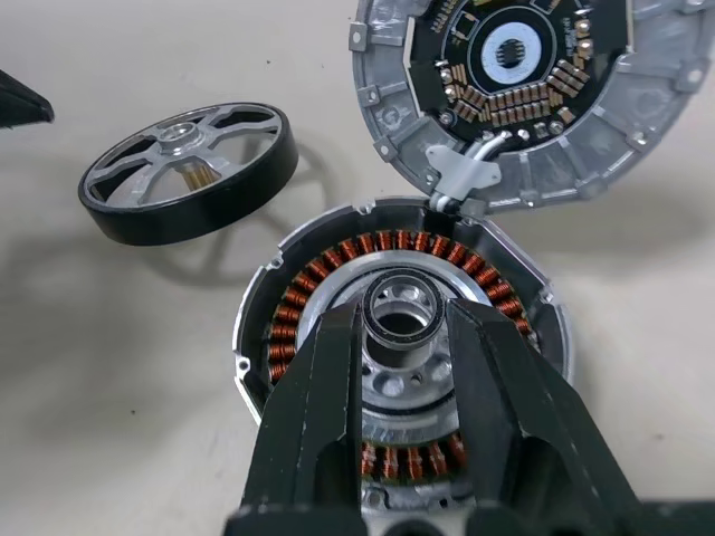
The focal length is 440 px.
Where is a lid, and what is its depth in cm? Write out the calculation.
Location: (503, 105)
Opposite edges: (361, 107), (683, 107)
Apparent span = 683 - 361 = 322 px
True span ≈ 8.5 cm
Depth = focal length × true span / apparent span = 440 × 8.5 / 322 = 11.6 cm
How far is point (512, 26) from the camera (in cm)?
11.8
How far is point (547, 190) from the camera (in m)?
0.13
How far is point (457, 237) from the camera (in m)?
0.14
